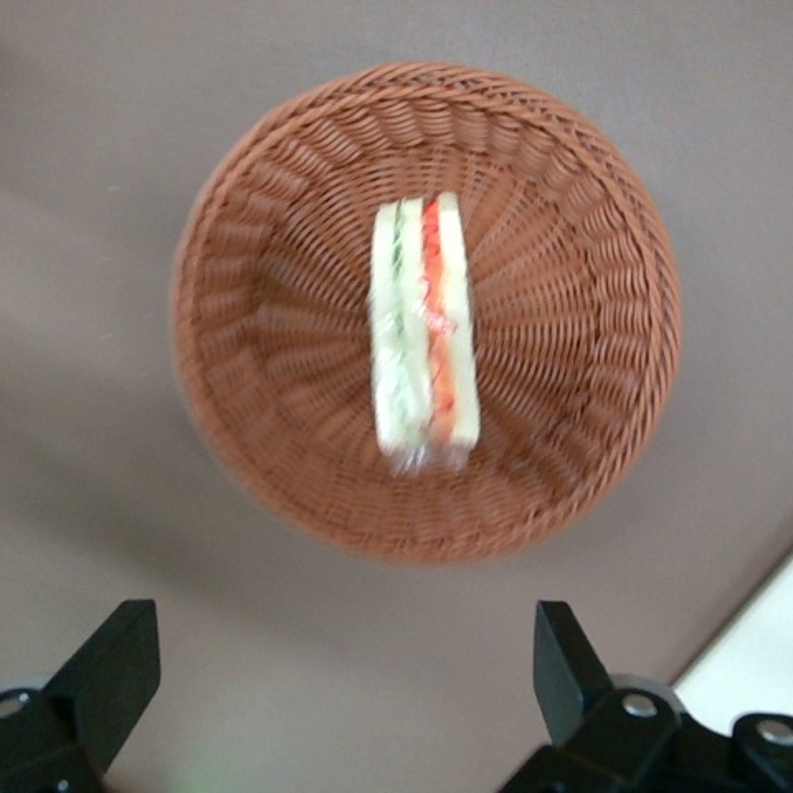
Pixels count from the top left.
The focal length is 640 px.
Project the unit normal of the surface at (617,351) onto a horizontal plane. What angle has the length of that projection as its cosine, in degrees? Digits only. 27
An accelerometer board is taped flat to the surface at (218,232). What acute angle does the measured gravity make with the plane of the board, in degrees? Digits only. 29
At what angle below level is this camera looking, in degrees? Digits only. 71
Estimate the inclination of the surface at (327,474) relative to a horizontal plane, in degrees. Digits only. 56
